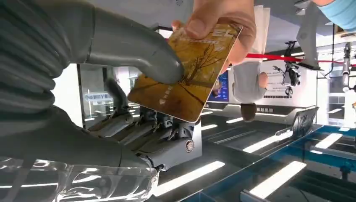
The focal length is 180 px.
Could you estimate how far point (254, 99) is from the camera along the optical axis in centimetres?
218.9

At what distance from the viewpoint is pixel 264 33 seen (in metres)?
2.174

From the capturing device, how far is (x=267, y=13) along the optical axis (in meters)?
2.161

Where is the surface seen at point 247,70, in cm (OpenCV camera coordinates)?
(82.2, -37.4, 215.1)

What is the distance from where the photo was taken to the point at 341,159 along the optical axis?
3143 millimetres

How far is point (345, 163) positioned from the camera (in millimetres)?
3096

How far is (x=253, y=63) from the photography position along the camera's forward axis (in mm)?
2142

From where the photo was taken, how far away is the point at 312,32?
262.9 centimetres

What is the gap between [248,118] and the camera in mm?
2273

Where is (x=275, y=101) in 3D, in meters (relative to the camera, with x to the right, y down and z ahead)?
(3.546, -0.030, 6.610)

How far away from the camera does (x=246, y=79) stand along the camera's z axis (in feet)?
7.106
